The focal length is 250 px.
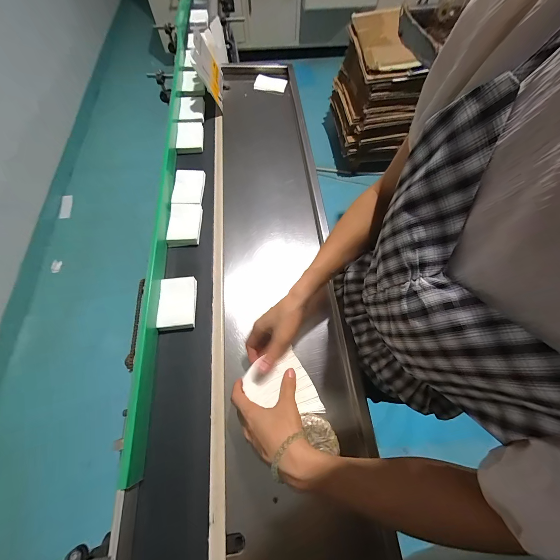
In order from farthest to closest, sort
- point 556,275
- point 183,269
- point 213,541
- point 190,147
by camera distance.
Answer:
point 190,147, point 183,269, point 213,541, point 556,275

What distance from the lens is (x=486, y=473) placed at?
0.714 ft

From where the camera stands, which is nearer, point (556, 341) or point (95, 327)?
point (556, 341)

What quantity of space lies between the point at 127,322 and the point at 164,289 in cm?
195.2

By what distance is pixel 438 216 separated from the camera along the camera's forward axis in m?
0.223

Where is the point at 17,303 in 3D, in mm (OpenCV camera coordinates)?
(-1737, 155, 1641)

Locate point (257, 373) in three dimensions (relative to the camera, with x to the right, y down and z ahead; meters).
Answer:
(-0.035, 0.148, 0.393)

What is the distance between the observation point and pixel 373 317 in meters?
0.334

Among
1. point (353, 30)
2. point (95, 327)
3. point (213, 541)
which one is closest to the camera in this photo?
point (213, 541)

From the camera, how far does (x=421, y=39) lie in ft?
2.561

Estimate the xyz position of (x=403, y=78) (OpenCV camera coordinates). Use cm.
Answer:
(71.3, -115.7, 142.6)

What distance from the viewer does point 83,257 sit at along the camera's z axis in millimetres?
1919

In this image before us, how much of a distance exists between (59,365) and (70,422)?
1.621ft

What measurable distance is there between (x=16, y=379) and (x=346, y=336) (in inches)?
86.07

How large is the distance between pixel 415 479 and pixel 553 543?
0.337 feet

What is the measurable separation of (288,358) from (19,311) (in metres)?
2.113

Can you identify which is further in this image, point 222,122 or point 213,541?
point 222,122

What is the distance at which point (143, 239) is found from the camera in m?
2.218

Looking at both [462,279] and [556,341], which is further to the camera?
[462,279]

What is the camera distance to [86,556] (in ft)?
1.086

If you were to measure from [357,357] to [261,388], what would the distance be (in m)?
0.208

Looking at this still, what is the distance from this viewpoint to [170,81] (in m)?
0.842

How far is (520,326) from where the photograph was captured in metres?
0.178
